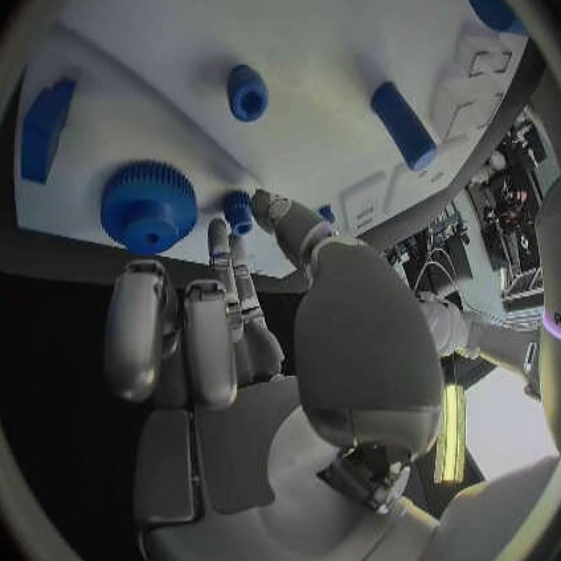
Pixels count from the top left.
What is the true 3D distance from the spot at x=187, y=199 to the gear at x=147, y=207?
Answer: About 0.023 m.
What's the z-distance of the spot at x=187, y=199 from the camera?
Answer: About 0.092 m.
The spot at x=303, y=80 from the spot at x=208, y=91, distance?
Answer: About 0.039 m.
What's the as-the-crow-flies distance from the spot at x=357, y=118 to the spot at x=164, y=189?
Answer: About 0.110 m.
In this picture, how far from the camera is the spot at x=164, y=189?
Answer: About 0.077 m.
The gear at x=147, y=207 — depth?
Answer: About 0.076 m.
